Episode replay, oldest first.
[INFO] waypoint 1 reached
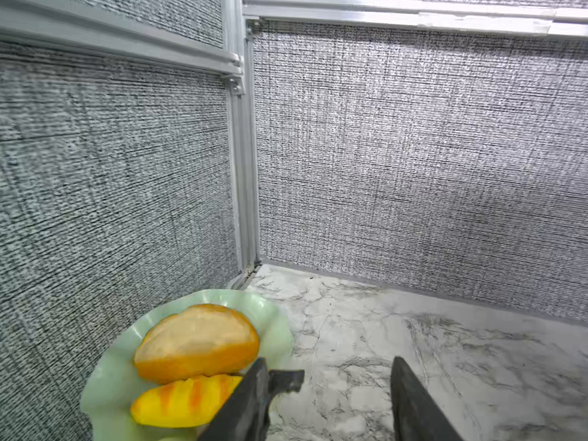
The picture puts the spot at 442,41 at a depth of 389mm.
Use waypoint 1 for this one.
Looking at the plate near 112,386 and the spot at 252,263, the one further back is the spot at 252,263.
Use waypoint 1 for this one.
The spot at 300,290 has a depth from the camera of 516mm.
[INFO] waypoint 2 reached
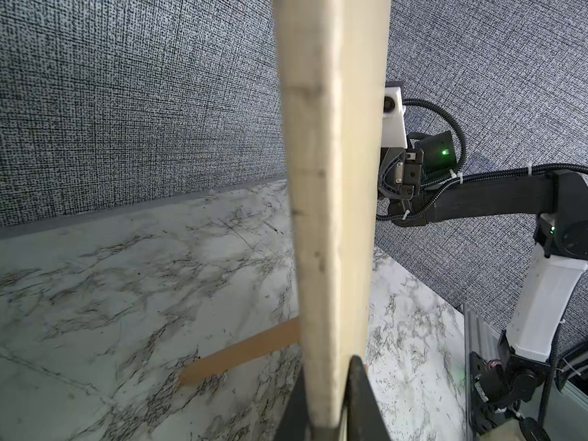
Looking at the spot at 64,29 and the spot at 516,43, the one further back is the spot at 516,43.
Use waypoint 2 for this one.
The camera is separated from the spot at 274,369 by 368mm.
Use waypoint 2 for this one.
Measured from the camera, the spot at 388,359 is 461mm away.
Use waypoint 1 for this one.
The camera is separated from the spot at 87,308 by 318mm.
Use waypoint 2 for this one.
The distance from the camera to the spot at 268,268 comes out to 513mm.
